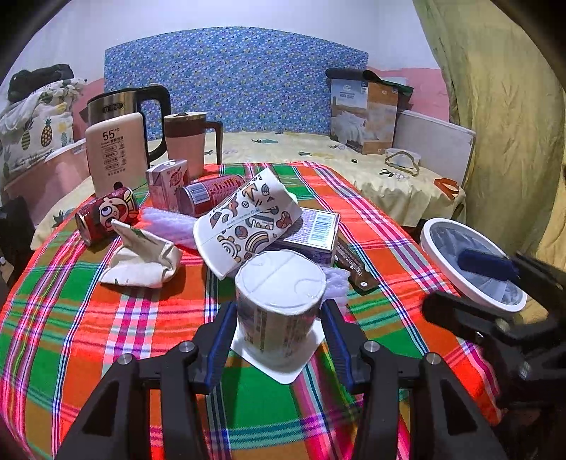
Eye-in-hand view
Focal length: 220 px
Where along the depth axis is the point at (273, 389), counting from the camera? 115 mm.
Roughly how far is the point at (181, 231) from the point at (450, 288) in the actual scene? 308 mm.
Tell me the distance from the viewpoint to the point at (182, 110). 1117 mm.
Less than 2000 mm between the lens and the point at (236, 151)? Yes.
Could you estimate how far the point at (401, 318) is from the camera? 163 mm.
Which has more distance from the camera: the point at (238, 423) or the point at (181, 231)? The point at (181, 231).
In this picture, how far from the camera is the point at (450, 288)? 194 mm.
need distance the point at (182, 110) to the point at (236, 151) 648 mm.
